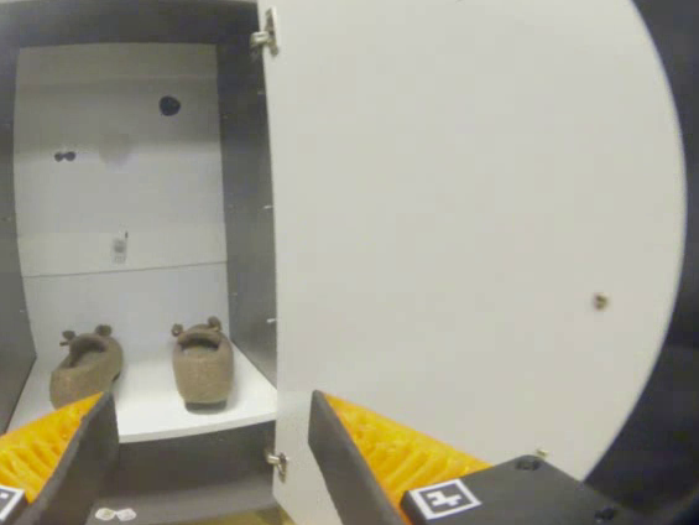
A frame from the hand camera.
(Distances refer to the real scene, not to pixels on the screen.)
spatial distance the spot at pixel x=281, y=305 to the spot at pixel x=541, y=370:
29.5 cm
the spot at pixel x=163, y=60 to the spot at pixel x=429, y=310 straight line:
61.8 cm
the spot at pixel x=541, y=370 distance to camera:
18.9 cm
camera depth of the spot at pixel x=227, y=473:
54.1 cm
